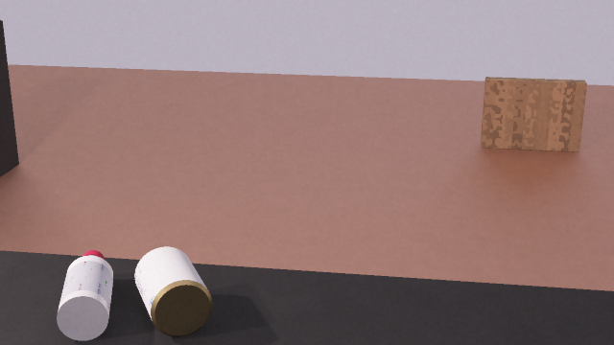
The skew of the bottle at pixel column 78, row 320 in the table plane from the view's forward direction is 9 degrees.
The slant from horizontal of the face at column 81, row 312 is 90 degrees.
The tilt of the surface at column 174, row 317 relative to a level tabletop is 90 degrees.
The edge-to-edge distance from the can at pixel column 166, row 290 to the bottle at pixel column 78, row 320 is 2.9 cm.
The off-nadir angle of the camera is 71 degrees.
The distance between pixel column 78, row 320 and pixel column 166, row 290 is 11.2 cm.
